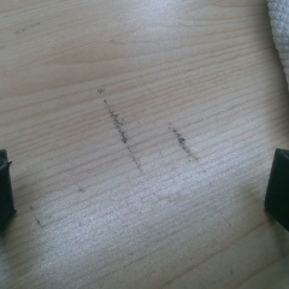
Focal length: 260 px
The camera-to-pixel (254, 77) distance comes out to 13 centimetres.
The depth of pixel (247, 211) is 10 centimetres.
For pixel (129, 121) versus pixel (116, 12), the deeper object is pixel (116, 12).
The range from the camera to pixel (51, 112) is 11 centimetres.
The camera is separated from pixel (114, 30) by 14 centimetres.
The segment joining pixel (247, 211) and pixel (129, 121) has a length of 6 centimetres.
